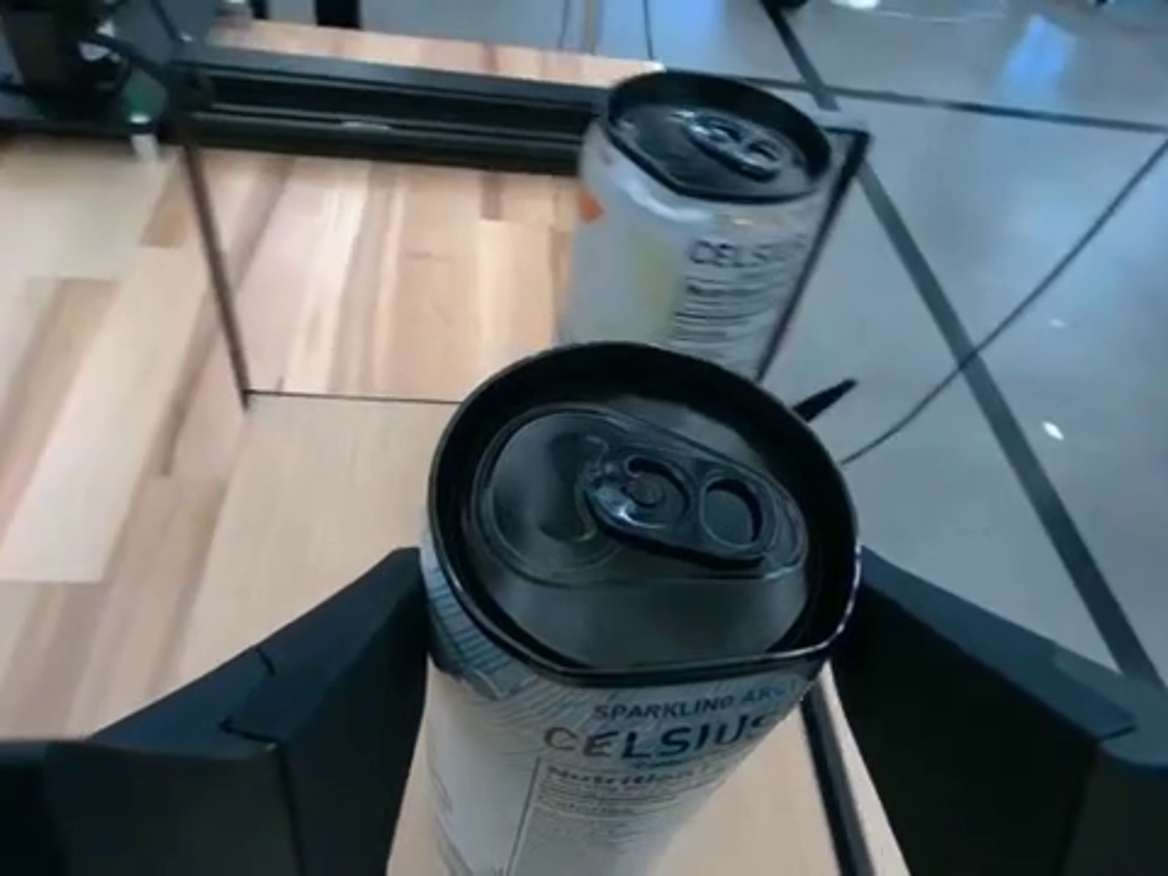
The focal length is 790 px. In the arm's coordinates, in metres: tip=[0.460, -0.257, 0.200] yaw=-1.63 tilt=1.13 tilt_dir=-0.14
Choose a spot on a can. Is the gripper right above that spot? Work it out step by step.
Can: pixel (638, 585)
Spot straight below the gripper: (641, 578)
Offset right in the picture ≈ -0.003 m
Offset up in the picture ≈ -0.008 m
Picture right, in the arm's axes = (cos(yaw), sin(yaw)) = (cos(-1.63), sin(-1.63)) = (-0.059, -0.998)
Picture up, in the arm's axes = (-sin(yaw), cos(yaw)) = (0.998, -0.059)
Move = offset right × picture right + offset up × picture up = -0.003 × (-0.059, -0.998) + (-0.008) × (0.998, -0.059) = (-0.008, 0.003) m
Goal = tip + move = (0.460, -0.257) + (-0.008, 0.003) = (0.452, -0.254) m
Length of the move = √((-0.008)² + 0.003²) = 0.009 m
Lined up (within 0.02 m)? 0.009 < 0.02, so yes
